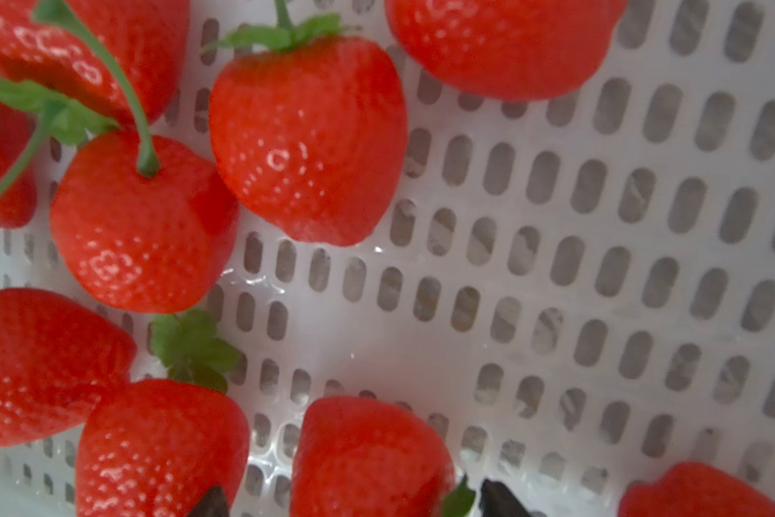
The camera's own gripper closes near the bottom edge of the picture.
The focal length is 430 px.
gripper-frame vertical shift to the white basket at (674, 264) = 1.8 inches up
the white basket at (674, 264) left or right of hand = right
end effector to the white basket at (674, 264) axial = 0.9 inches
